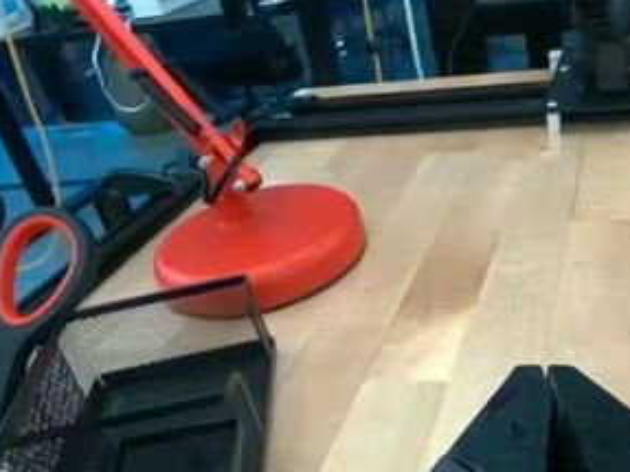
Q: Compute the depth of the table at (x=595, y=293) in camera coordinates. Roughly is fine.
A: 0.40 meters.
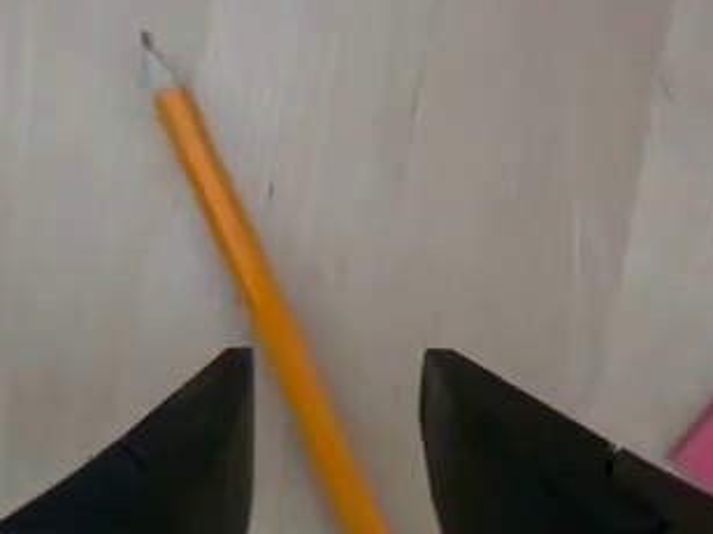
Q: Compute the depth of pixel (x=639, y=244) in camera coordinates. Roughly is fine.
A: 0.16 meters.
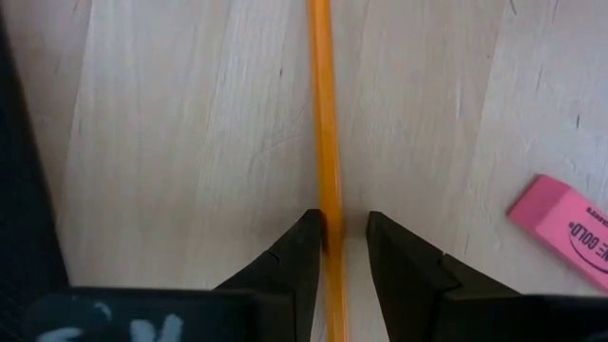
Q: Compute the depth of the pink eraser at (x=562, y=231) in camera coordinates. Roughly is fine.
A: 0.09 meters.
